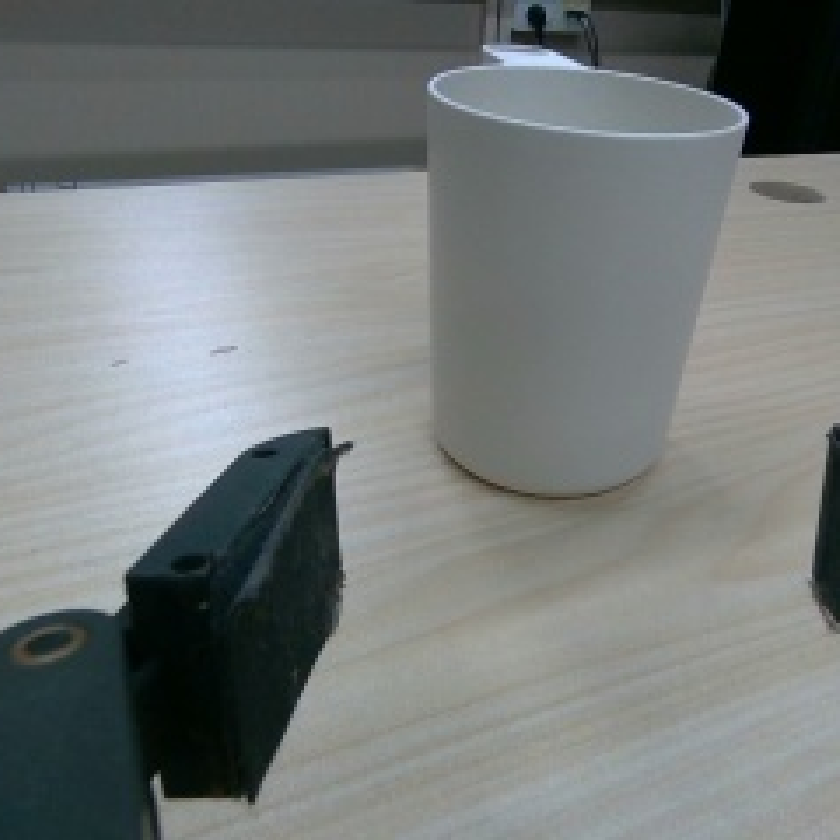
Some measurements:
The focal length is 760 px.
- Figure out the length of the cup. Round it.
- 12 cm.
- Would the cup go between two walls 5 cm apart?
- No.
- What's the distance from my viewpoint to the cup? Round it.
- 17 cm.
